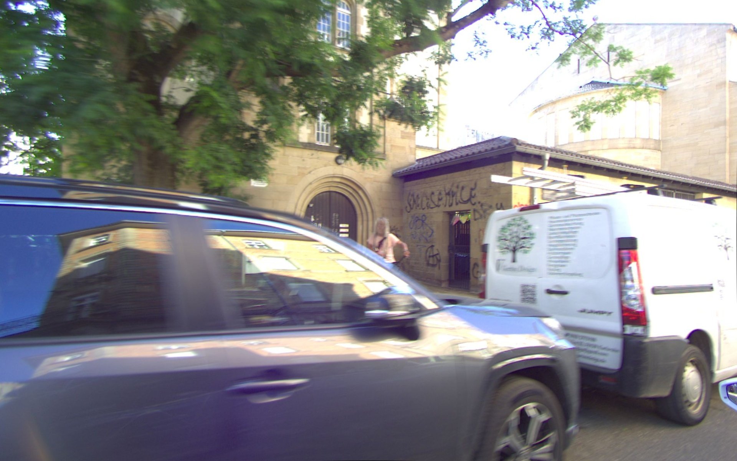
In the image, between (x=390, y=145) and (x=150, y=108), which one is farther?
(x=390, y=145)

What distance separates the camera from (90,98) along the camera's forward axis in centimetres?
276

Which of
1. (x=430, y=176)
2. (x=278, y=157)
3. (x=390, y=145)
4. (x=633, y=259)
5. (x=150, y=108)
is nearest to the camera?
(x=633, y=259)

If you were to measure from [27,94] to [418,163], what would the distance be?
9081 millimetres

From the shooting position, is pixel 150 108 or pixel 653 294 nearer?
pixel 653 294

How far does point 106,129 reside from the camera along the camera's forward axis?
3677mm

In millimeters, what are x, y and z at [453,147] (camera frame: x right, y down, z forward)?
(2458, -2482, 11375)

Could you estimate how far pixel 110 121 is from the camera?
385cm

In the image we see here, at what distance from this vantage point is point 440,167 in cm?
1078

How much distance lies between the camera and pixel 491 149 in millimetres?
9089

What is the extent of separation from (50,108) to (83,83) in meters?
0.29

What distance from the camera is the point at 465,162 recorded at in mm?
10036

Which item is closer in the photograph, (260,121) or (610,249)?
(610,249)

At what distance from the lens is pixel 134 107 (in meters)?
4.52

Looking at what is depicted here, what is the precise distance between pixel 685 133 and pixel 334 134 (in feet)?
83.5

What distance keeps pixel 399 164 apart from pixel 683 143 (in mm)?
20901

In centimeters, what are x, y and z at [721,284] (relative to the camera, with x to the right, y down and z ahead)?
(339, 47, 366)

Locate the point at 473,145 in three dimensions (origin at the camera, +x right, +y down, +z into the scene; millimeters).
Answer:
(2545, -2107, 9415)

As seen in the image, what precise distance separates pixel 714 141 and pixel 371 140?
24.8 m

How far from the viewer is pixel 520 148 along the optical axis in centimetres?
895

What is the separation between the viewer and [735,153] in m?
20.9

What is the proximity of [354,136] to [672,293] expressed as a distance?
4775 mm

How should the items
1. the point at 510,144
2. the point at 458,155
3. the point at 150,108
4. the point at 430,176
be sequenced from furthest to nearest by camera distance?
the point at 430,176 → the point at 458,155 → the point at 510,144 → the point at 150,108
